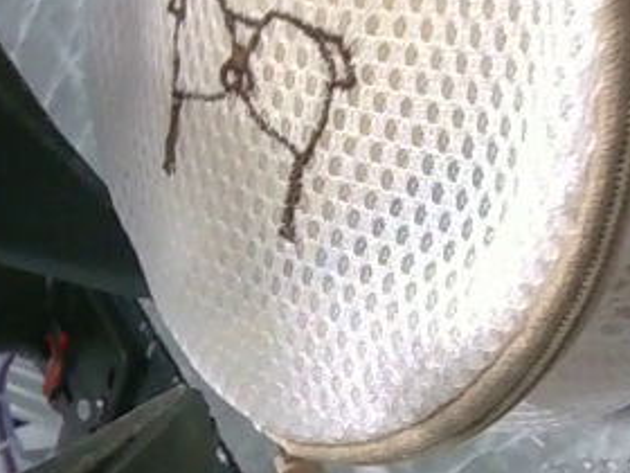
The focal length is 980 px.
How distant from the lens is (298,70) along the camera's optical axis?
0.17m

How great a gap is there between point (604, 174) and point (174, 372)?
1.089 ft

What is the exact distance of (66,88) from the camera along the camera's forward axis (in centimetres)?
54.1

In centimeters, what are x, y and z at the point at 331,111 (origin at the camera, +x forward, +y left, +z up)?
(16.3, -0.3, 2.0)

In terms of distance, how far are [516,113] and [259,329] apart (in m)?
0.07

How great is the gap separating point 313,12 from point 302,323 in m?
0.05

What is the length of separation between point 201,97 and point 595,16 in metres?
0.09

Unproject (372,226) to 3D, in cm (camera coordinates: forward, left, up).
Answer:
(15.9, -1.0, 0.2)

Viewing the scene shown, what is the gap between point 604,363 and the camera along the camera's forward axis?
5.93 inches

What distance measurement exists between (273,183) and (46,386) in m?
0.38

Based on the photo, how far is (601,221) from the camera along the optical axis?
0.410ft

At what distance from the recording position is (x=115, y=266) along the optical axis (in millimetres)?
245

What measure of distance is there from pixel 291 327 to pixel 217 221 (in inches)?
1.15

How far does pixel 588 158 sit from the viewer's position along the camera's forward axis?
12.4 centimetres

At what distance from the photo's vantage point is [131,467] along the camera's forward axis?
12.1cm

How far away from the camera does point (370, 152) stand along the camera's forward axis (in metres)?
0.16

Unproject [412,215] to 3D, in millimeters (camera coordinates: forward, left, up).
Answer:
(151, -16, 3)

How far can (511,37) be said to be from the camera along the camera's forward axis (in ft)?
0.43
